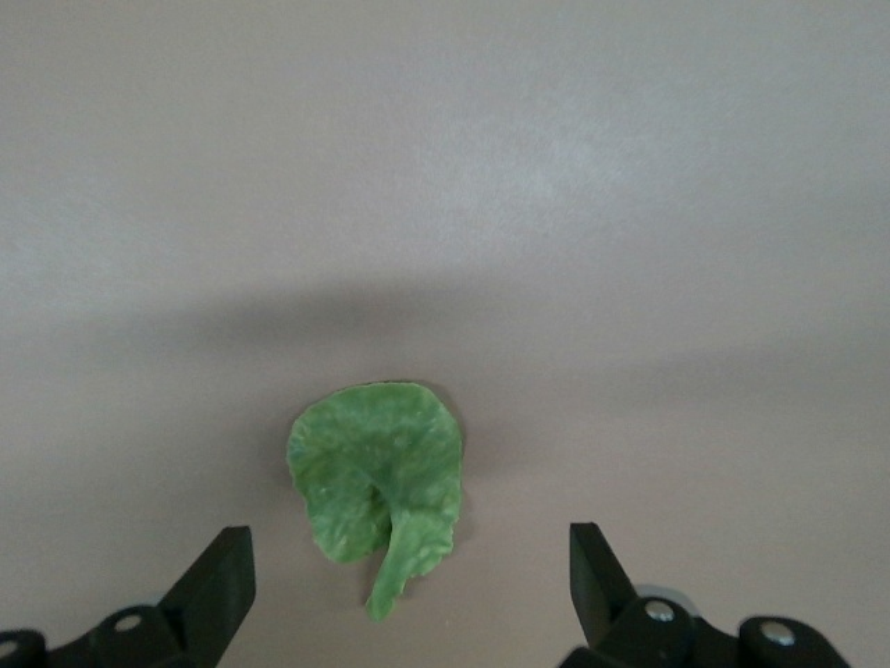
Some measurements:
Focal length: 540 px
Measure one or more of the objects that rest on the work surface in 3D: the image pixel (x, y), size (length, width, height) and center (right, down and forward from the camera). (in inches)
1. green leaf: [374, 465]; [5.3, 3.8, 0.7]; [-1.2, 3.7, 12.3] in

